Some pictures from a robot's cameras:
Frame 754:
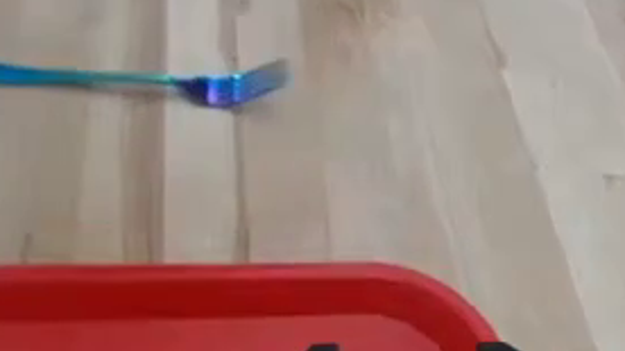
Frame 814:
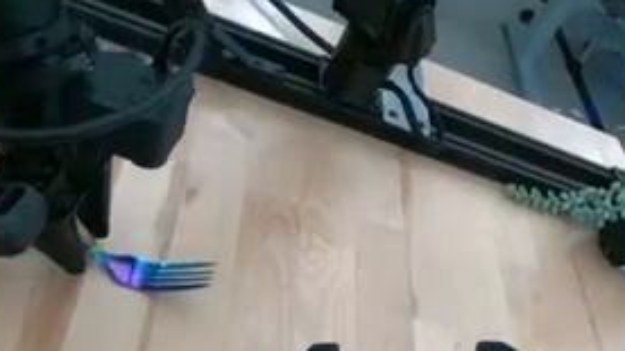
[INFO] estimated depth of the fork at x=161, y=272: 47.6 cm
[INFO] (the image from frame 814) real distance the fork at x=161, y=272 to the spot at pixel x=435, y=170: 31.2 cm
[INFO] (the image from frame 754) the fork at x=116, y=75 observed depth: 47.2 cm
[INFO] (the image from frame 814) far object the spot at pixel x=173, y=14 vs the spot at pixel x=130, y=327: the spot at pixel x=173, y=14
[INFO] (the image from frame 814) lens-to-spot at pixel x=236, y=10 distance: 73.5 cm
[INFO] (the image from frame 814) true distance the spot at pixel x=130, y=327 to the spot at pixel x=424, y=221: 28.7 cm
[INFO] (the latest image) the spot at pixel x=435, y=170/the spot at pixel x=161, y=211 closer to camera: the spot at pixel x=161, y=211
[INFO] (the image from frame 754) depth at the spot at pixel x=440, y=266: 41.0 cm
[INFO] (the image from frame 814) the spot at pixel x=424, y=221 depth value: 63.0 cm
